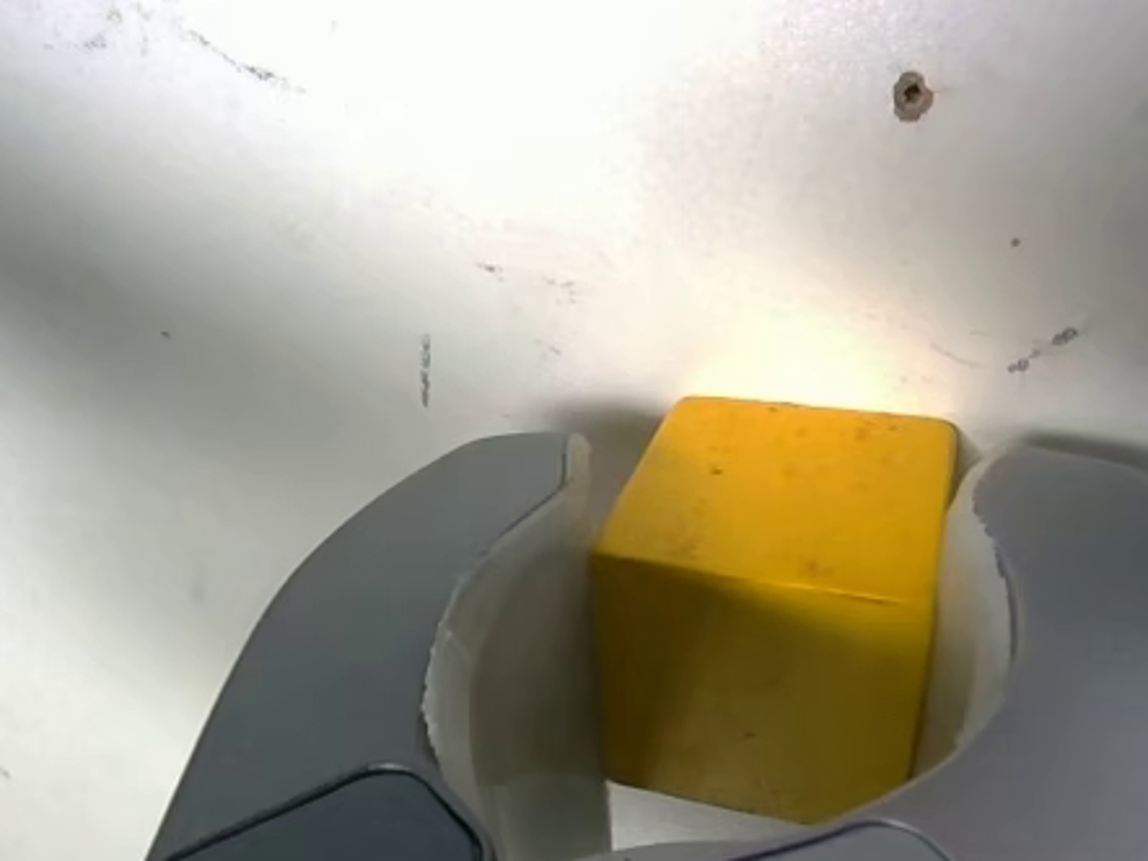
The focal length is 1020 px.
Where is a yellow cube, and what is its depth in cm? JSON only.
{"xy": [768, 543], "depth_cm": 11.6}
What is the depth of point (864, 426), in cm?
13.5
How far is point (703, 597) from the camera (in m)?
0.114
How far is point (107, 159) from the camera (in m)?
0.159
